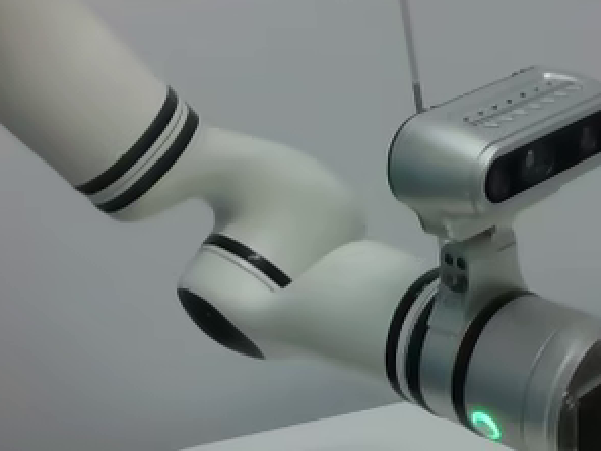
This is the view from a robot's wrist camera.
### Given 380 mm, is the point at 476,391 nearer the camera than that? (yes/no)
no

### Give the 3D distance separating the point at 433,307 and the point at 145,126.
161 mm

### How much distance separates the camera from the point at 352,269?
569 mm

